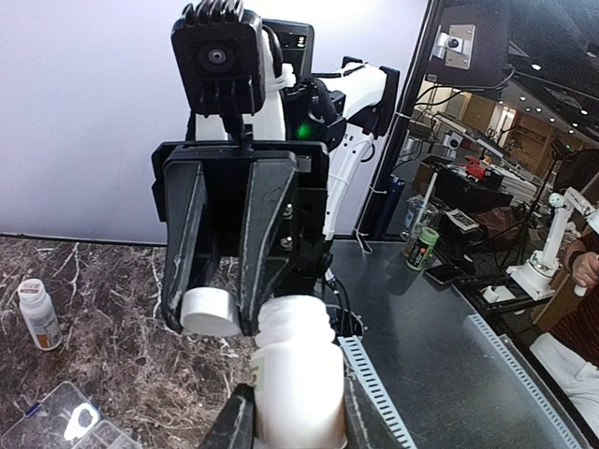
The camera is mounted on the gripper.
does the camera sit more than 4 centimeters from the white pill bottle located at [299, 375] yes
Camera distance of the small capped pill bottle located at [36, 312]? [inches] I'd estimate 12.7 inches.
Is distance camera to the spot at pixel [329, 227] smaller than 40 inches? yes
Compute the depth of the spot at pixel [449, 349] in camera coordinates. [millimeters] Its depth is about 567 millimeters.
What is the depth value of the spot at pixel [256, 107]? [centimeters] 14.0 centimeters or so.
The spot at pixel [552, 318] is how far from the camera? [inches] Estimated at 70.3 inches.
